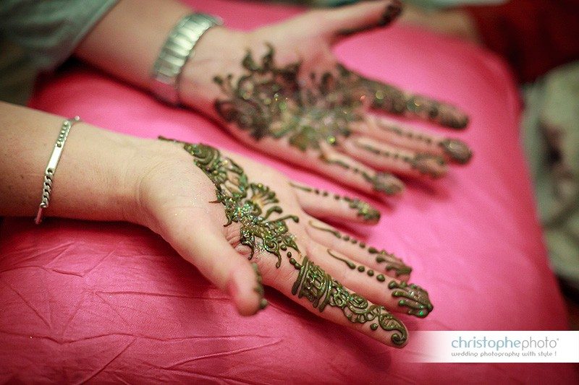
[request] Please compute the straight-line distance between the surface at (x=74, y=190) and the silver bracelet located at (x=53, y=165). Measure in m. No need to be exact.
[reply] Around 0.02 metres, point to point.
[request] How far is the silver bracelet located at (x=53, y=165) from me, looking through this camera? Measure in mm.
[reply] Looks like 310 millimetres.
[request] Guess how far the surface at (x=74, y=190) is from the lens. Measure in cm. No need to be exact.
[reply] Approximately 31 centimetres.
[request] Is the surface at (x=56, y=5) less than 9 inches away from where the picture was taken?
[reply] nope
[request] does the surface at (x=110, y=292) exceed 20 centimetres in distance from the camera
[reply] yep
